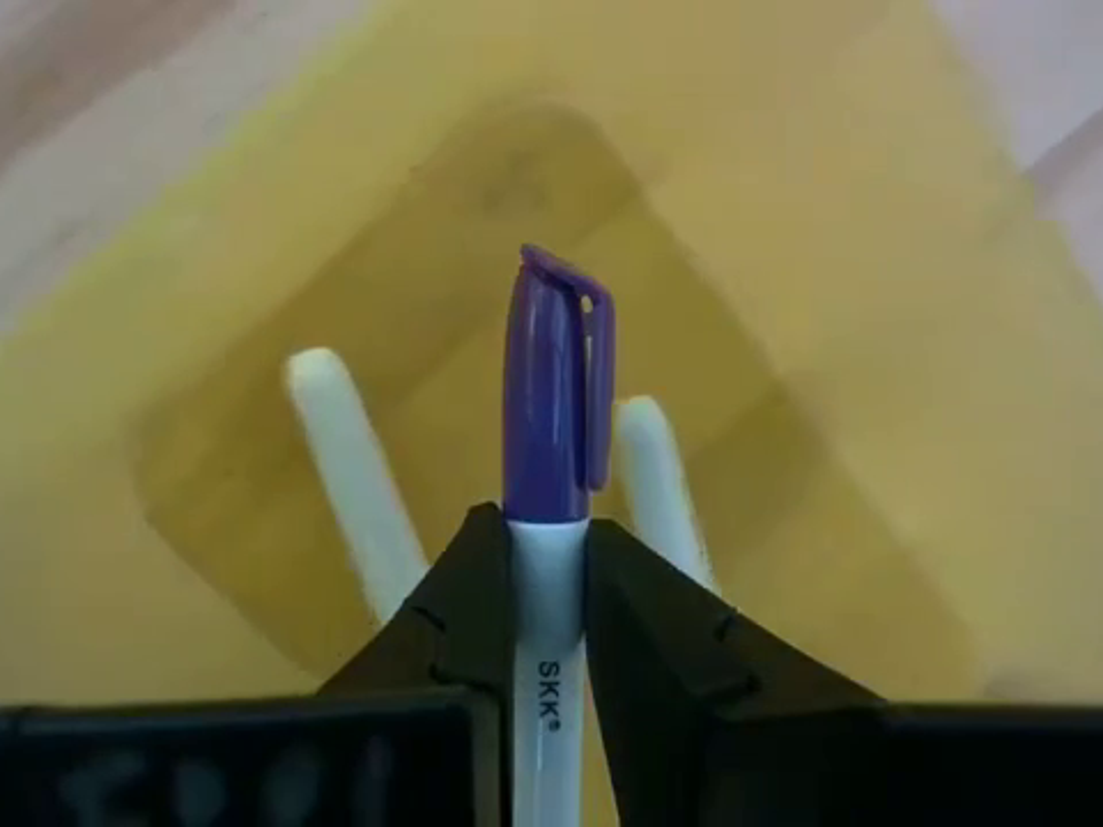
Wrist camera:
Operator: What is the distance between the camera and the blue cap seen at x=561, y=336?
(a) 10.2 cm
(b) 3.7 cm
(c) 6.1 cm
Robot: (a)
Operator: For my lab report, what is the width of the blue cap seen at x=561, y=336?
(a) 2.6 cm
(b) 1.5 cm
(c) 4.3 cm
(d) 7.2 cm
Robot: (b)
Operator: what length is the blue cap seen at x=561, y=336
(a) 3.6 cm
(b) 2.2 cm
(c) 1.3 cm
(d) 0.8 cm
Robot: (a)
